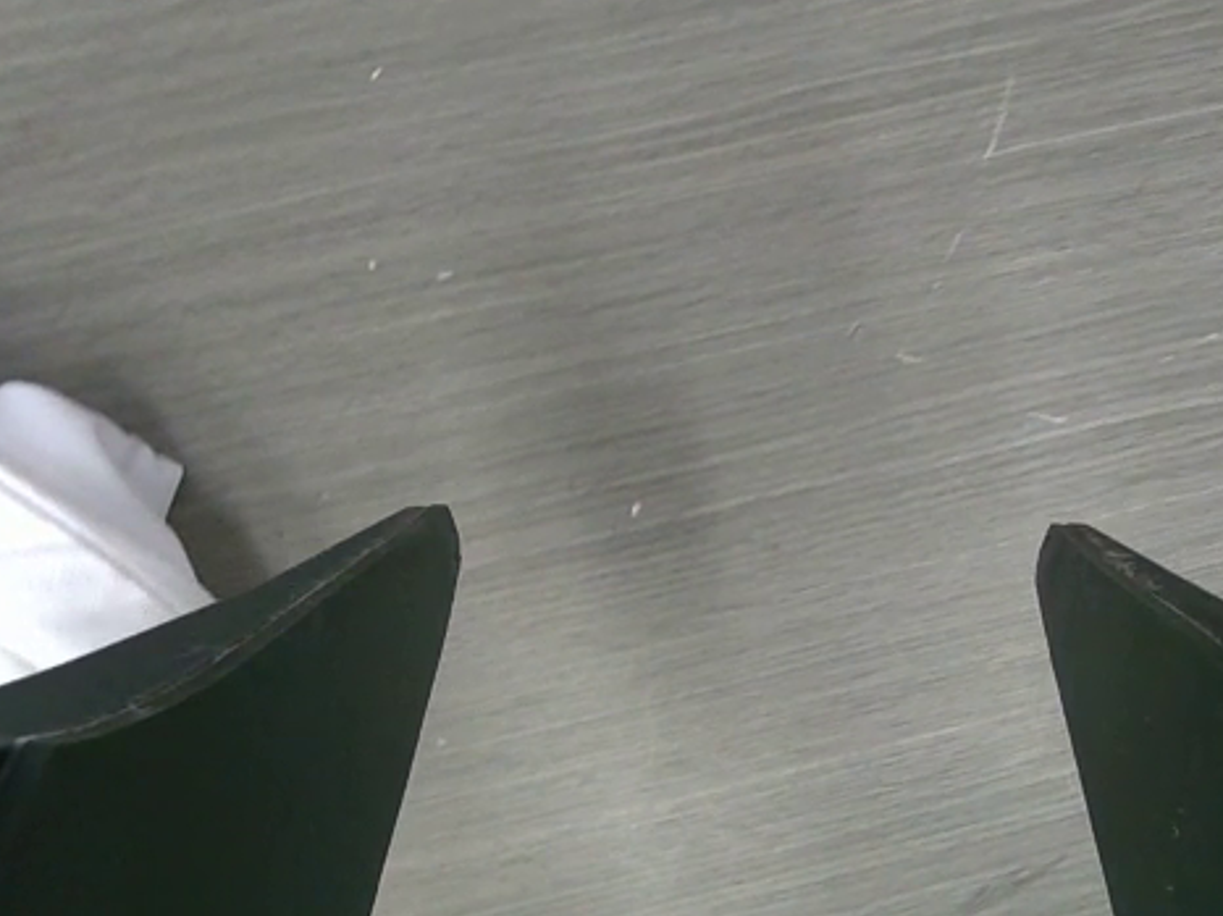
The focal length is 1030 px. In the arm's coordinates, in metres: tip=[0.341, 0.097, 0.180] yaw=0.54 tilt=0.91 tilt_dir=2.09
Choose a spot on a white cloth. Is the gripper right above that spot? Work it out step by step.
White cloth: pixel (48, 547)
Spot straight below the gripper: (731, 500)
Gap right in the image: about -0.190 m
Gap up in the image: about -0.013 m
Image right, in the arm's axes = (cos(yaw), sin(yaw)) = (cos(0.54), sin(0.54)) = (0.858, 0.514)
Image up, in the arm's axes = (-sin(yaw), cos(yaw)) = (-0.514, 0.858)
Move = gap right * image right + gap up * image up = -0.190 * (0.858, 0.514) + (-0.013) * (-0.514, 0.858) = (-0.156, -0.109) m
Target = tip + move = (0.341, 0.097) + (-0.156, -0.109) = (0.185, -0.012) m
Distance to move = sqrt((-0.156)^2 + (-0.109)^2) = 0.190 m
Lined up (within 0.02 m)? 0.190 >= 0.02, so no
